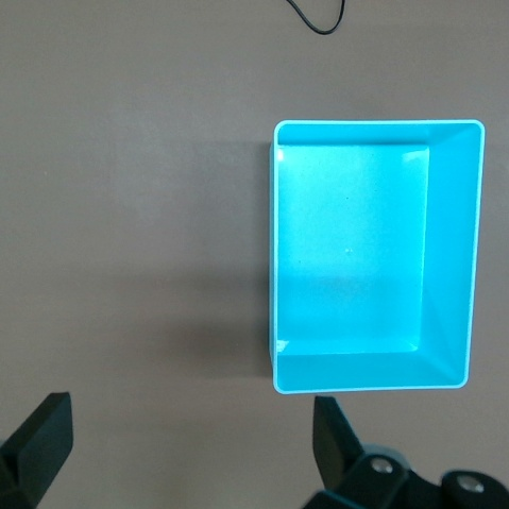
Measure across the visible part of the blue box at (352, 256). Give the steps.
True span ≈ 24.5 cm
Edges: (270, 256), (475, 256)
Apparent span = 475 − 270 = 205 px
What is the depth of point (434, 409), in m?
0.611
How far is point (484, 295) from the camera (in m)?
0.592
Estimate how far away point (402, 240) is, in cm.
57.9
